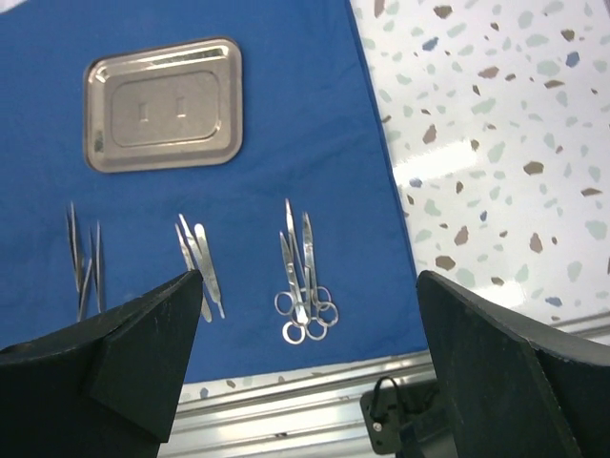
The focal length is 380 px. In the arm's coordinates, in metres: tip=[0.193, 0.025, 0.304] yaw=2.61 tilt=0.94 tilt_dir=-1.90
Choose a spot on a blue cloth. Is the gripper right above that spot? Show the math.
Blue cloth: at (315, 152)
Spot straight below the gripper: (378, 258)
Gap right in the picture ≈ -0.074 m
Gap up in the picture ≈ 0.127 m
Picture right, in the arm's axes = (cos(yaw), sin(yaw)) = (cos(2.61), sin(2.61)) = (-0.862, 0.507)
Picture up, in the arm's axes = (-sin(yaw), cos(yaw)) = (-0.507, -0.862)
Move = gap right · picture right + gap up · picture up = -0.074 · (-0.862, 0.507) + 0.127 · (-0.507, -0.862) = (-0.001, -0.147) m
Goal = tip + move = (0.193, 0.025) + (-0.001, -0.147) = (0.192, -0.122) m
Distance to move = √((-0.001)² + (-0.147)²) = 0.147 m
Lined up (within 0.02 m)? 0.147 ≥ 0.02, so no
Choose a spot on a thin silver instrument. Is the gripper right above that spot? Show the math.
Thin silver instrument: at (185, 252)
Spot straight below the gripper: (378, 258)
Gap right in the picture ≈ -0.251 m
Gap up in the picture ≈ 0.007 m
Picture right, in the arm's axes = (cos(yaw), sin(yaw)) = (cos(2.61), sin(2.61)) = (-0.862, 0.507)
Picture up, in the arm's axes = (-sin(yaw), cos(yaw)) = (-0.507, -0.862)
Move = gap right · picture right + gap up · picture up = -0.251 · (-0.862, 0.507) + 0.007 · (-0.507, -0.862) = (0.213, -0.133) m
Goal = tip + move = (0.193, 0.025) + (0.213, -0.133) = (0.406, -0.108) m
Distance to move = √(0.213² + (-0.133)²) = 0.251 m
Lined up (within 0.02 m)? 0.251 ≥ 0.02, so no
